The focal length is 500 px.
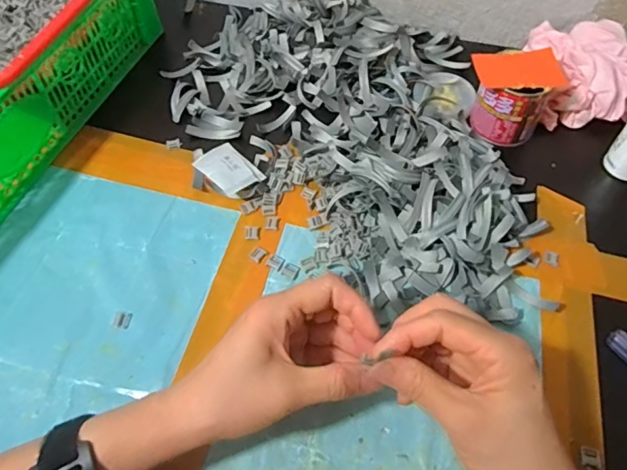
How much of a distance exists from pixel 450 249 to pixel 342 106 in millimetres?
193

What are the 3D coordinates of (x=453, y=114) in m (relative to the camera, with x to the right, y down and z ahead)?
(0.146, -0.126, 0.506)

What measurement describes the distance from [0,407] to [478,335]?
33.0 cm

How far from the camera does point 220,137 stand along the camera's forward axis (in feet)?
1.646

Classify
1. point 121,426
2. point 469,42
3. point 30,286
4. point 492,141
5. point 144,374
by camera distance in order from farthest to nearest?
point 469,42 → point 492,141 → point 30,286 → point 144,374 → point 121,426

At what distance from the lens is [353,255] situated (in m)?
0.427

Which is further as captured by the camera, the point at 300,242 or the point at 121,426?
the point at 300,242

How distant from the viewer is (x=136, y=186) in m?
0.474

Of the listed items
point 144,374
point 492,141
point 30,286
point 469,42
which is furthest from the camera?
point 469,42

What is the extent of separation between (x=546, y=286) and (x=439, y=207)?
0.357ft

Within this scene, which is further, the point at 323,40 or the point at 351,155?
the point at 323,40

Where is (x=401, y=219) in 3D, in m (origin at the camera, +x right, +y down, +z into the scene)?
(0.078, -0.014, 0.436)

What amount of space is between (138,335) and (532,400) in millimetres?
281

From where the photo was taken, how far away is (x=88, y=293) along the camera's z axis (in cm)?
41.7

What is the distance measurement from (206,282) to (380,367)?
7.25 inches

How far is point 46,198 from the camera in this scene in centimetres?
46.9

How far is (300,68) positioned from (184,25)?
0.603 feet

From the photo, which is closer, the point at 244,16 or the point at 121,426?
the point at 121,426

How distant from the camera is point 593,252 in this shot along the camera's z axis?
0.426 meters

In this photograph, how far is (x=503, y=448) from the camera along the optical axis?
0.271 m

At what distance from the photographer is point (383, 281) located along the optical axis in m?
0.415

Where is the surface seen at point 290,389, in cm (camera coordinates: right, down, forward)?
(-1.3, 8.6, 29.2)

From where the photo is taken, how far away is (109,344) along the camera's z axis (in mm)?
394
